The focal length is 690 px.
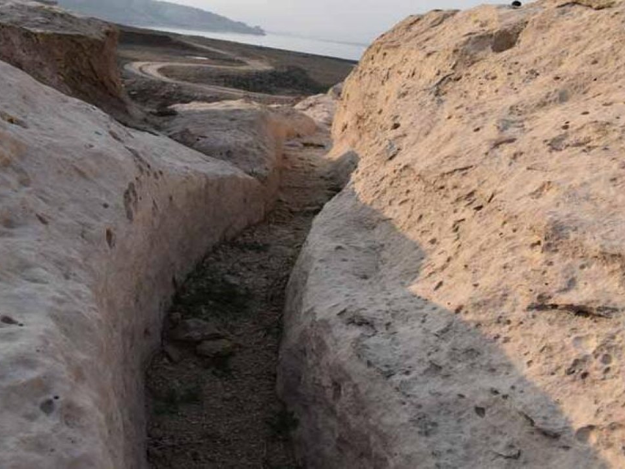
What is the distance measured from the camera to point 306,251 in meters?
5.81

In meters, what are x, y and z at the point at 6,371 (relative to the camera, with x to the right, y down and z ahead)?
(-1.22, 0.55, 2.72)

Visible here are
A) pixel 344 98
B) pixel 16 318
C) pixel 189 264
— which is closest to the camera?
pixel 16 318

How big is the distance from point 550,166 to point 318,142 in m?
8.22

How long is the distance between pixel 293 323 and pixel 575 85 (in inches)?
111

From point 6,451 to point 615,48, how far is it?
5.05m

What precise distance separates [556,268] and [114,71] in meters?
8.22

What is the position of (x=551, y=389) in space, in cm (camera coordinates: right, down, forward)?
(118, 76, 348)

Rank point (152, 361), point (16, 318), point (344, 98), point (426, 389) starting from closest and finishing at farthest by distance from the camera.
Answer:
point (16, 318), point (426, 389), point (152, 361), point (344, 98)

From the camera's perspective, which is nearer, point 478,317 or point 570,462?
point 570,462

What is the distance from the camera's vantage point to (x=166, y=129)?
964 cm

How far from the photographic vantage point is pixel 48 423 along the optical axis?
265 centimetres

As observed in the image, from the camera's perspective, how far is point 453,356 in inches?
155

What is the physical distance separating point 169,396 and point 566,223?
115 inches

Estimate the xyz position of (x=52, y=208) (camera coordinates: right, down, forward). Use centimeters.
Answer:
(-154, -16, 406)

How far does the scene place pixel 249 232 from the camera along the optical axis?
788 cm

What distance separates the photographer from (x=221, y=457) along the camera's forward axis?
4.52 meters

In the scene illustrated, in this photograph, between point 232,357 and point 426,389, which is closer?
point 426,389

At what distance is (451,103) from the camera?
6.44 m

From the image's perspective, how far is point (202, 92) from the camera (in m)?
22.3

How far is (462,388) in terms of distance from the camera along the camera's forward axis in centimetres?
373

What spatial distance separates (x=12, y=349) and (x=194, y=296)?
3349 mm

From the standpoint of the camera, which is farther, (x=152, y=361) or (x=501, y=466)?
(x=152, y=361)
